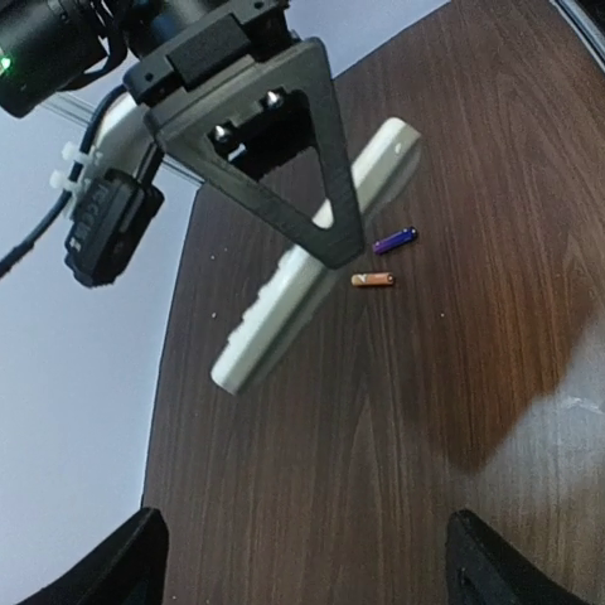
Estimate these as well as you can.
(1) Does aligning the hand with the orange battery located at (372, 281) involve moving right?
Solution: Yes
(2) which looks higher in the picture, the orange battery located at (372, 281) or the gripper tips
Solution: The orange battery located at (372, 281)
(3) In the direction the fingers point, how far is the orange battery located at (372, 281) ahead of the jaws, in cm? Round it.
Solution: 29cm
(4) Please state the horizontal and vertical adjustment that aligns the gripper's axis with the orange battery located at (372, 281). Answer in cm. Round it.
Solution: 6cm to the right, 4cm down
